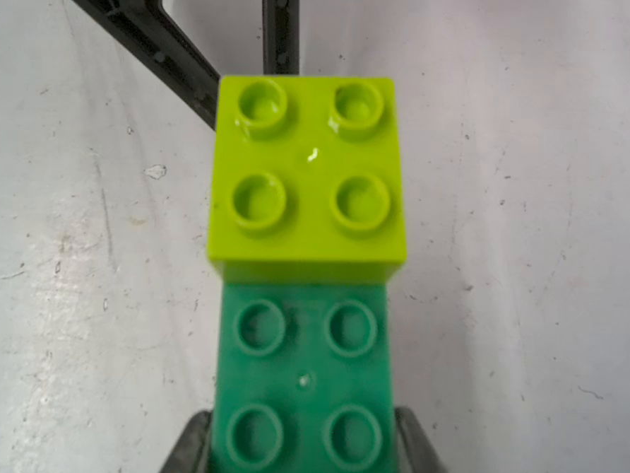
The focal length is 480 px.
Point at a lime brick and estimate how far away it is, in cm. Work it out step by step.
Pixel: (306, 194)
Endpoints: (212, 179), (400, 180)
Apparent size = sqrt((400 - 212)^2 + (180 - 179)^2) = 188 px
True size: about 3.1 cm
Distance = focal length * true size / apparent size = 480 * 3.1 / 188 = 7.9 cm
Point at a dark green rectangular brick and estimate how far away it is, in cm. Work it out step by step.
Pixel: (306, 380)
Endpoints: (216, 390), (391, 391)
Apparent size = sqrt((391 - 216)^2 + (391 - 390)^2) = 175 px
True size: about 2.8 cm
Distance = focal length * true size / apparent size = 480 * 2.8 / 175 = 7.7 cm
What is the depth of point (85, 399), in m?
0.148
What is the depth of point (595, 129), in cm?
19.9
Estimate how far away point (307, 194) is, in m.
0.077
